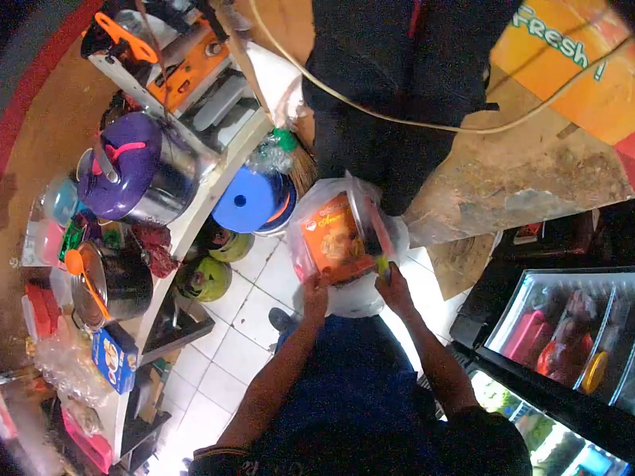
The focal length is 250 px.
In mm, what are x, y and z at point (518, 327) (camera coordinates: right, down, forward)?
(952, 412, 798)

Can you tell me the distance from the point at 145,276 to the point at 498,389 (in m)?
1.406

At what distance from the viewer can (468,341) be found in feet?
3.232

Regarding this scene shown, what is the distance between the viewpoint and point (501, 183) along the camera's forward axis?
366mm

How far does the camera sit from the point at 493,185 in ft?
1.281

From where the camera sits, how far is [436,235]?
32.92 inches

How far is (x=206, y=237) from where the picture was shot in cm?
106.7

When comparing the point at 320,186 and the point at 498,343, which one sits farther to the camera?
the point at 498,343

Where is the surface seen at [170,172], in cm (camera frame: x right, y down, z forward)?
(-38.8, -17.6, 54.5)

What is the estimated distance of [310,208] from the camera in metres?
0.641

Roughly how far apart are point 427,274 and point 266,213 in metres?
0.962

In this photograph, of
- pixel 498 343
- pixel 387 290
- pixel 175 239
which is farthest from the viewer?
pixel 498 343

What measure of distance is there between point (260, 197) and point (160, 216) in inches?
13.09

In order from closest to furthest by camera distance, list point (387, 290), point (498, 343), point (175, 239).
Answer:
point (387, 290), point (175, 239), point (498, 343)

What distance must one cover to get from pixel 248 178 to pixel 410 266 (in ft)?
3.236

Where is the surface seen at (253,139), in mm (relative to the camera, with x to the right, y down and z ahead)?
(-188, -291, 660)

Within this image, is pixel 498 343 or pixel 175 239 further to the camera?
pixel 498 343

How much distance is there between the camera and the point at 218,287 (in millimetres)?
1196

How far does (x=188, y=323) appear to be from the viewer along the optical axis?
1.127 metres

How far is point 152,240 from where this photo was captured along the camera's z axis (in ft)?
1.944

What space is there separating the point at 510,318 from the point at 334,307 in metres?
0.943

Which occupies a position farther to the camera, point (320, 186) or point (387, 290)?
point (320, 186)

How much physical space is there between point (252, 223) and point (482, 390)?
1.228 m
